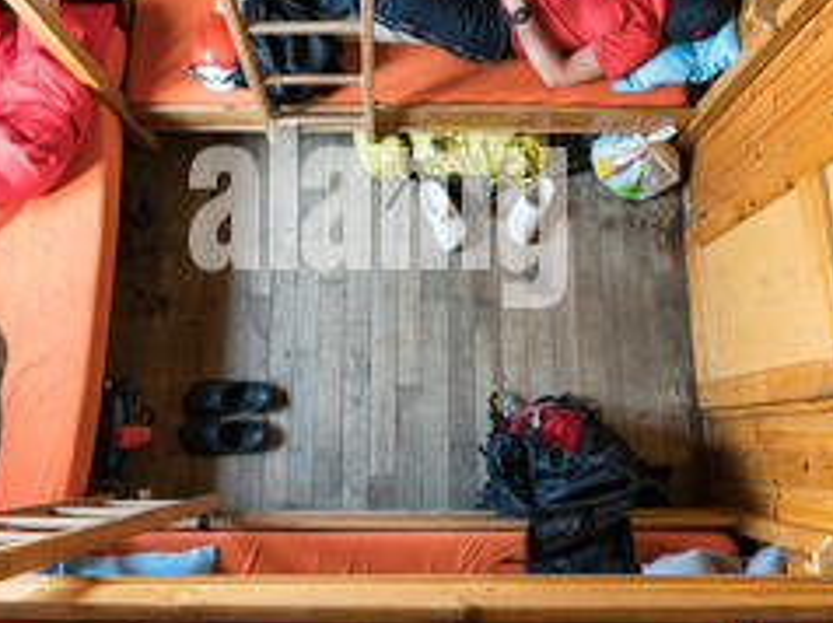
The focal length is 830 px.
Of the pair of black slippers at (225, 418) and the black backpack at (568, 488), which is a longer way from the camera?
the pair of black slippers
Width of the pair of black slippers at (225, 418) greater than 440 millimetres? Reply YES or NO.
NO
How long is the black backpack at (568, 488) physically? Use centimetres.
52 centimetres
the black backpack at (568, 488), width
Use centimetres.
31 centimetres
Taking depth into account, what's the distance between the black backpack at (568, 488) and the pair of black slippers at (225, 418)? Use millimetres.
962 millimetres
